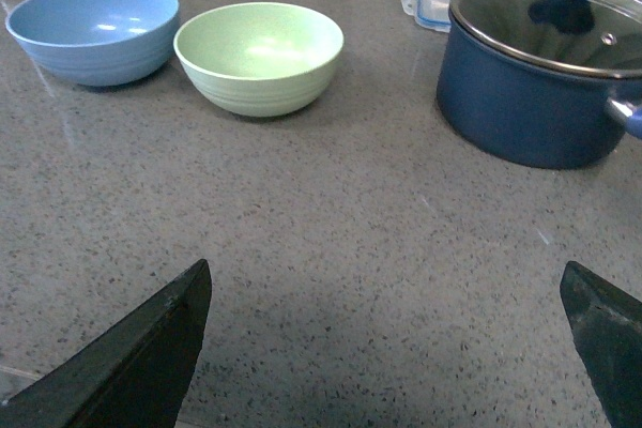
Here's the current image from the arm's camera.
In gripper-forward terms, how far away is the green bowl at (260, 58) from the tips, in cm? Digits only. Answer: 31.5
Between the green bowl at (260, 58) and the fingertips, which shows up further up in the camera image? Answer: the green bowl at (260, 58)
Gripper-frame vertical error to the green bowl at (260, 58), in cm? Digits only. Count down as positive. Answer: 3.2
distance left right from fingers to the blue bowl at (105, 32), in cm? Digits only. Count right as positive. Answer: -24.0
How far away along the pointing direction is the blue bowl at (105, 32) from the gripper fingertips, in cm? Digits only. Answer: 34.9
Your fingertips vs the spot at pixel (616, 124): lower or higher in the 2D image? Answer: lower
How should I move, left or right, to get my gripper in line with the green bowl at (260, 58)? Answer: left
